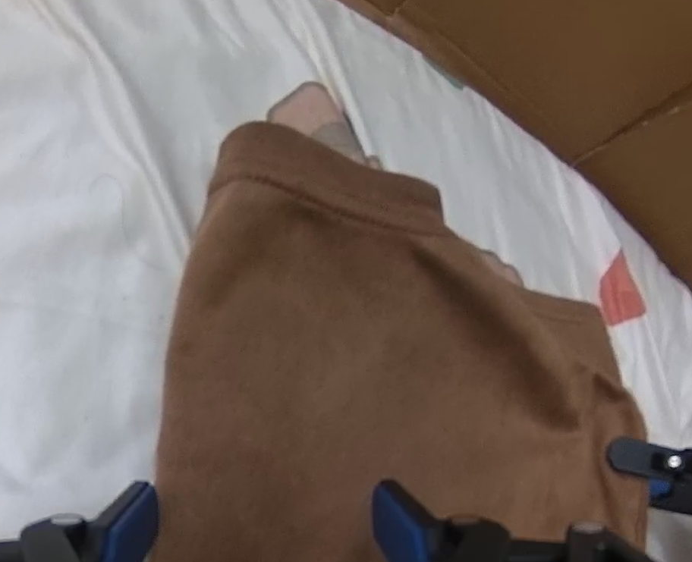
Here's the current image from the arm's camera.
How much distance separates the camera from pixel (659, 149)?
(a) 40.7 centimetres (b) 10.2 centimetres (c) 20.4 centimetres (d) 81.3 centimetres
(a) 40.7 centimetres
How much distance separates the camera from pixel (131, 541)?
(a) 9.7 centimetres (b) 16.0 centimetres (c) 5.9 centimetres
(a) 9.7 centimetres
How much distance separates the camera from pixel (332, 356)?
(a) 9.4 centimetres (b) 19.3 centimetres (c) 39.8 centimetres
(b) 19.3 centimetres
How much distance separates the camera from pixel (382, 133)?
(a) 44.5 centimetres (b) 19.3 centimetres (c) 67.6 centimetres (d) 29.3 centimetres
(d) 29.3 centimetres
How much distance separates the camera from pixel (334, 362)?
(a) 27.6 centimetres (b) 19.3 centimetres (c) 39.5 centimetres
(b) 19.3 centimetres
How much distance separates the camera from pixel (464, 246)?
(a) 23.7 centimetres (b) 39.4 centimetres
(a) 23.7 centimetres
